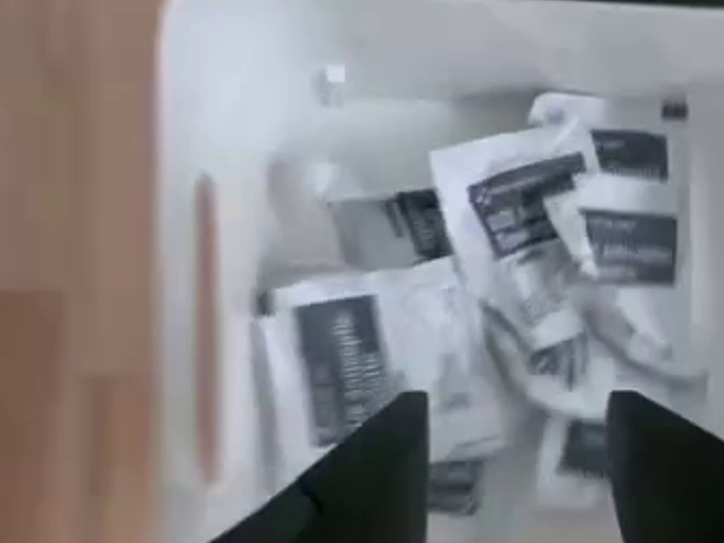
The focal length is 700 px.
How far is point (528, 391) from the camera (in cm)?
17.8
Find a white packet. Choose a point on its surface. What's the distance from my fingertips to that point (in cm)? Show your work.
Where the fingertips would meet: pixel (527, 418), depth ~ 10.9 cm
White packet: pixel (503, 171), depth ~ 17.5 cm
Ahead = object depth - fingertip depth = 17.5 - 10.9 = 6.6 cm
Right of the fingertips ~ 0.0 cm
Down from the fingertips ~ -5.0 cm
Total distance = sqrt(ahead**2 + right**2 + down**2) = sqrt(6.6**2 + 0.0**2 + (-5.0)**2) = 8.3 cm
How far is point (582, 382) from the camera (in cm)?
18.2
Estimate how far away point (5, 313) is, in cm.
17.8
